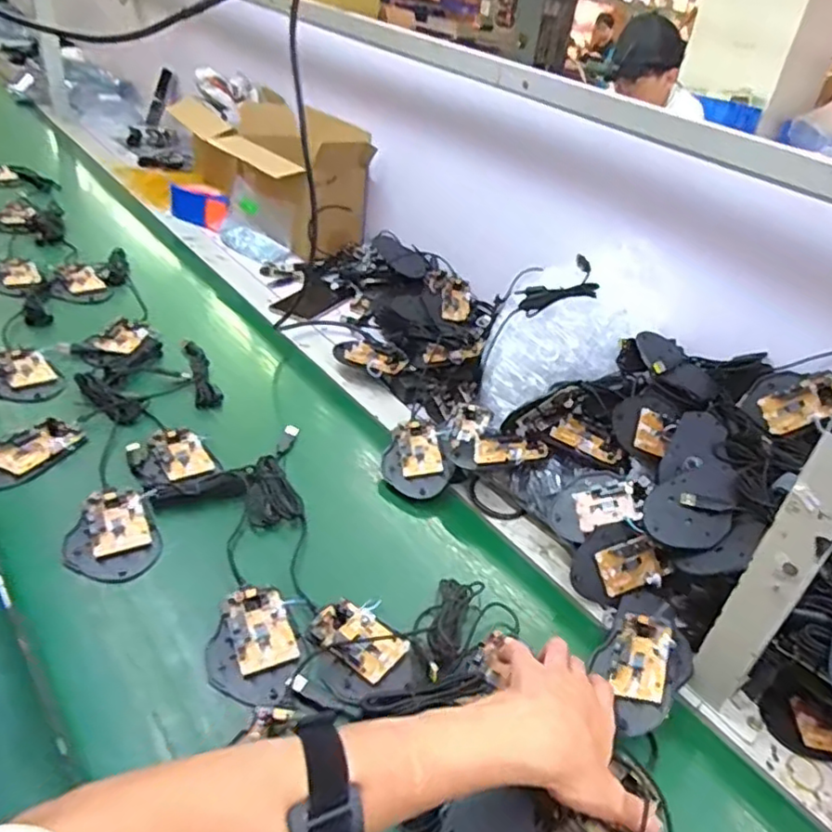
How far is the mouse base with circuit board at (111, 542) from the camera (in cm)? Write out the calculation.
Edge pixels: (62, 543), (161, 543)
Actual size ≈ 9.1 cm
Size in the image = 161 - 62 = 99 px
Focal length ≈ 630 px
Depth = focal length * actual size / size in the image = 630 * 9.1 / 99 = 57.9 cm
